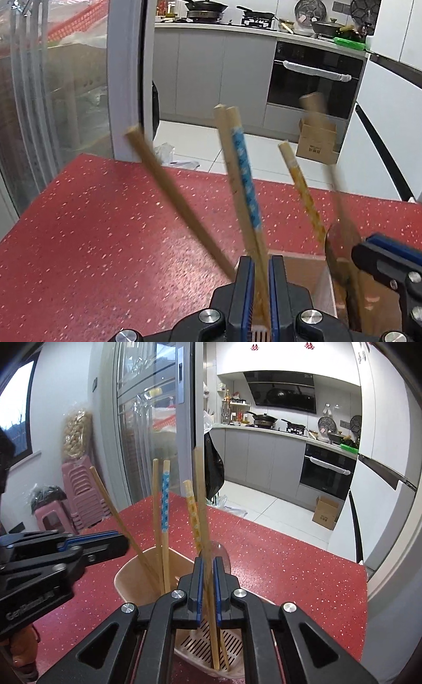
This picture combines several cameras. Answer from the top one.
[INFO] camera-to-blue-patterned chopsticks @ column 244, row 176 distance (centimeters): 16.9
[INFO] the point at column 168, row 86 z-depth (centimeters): 199.1
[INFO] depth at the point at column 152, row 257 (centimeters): 33.2
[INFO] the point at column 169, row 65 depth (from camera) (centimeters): 190.4
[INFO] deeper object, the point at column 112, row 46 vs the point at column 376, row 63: point at column 376, row 63
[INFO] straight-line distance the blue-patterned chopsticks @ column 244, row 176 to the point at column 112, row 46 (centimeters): 40.3
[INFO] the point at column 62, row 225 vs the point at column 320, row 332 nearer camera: point at column 320, row 332
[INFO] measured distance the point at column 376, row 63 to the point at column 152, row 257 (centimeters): 116.4
